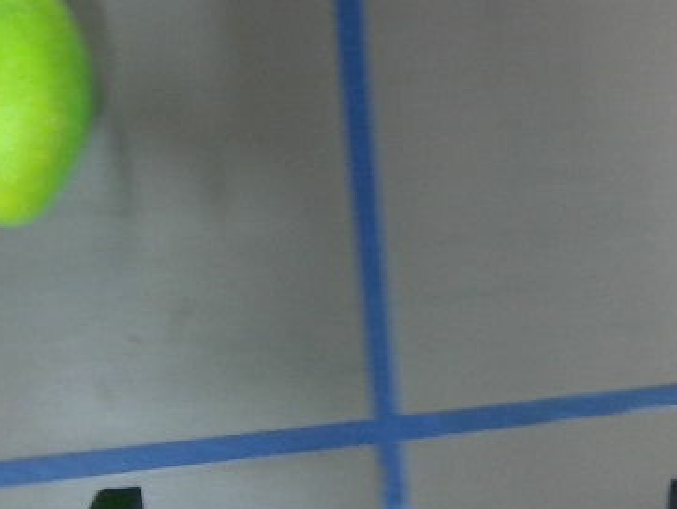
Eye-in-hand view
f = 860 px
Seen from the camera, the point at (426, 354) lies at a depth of 323 millimetres.
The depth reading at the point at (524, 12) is 296 millimetres.
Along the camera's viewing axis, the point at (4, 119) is 216 millimetres out.
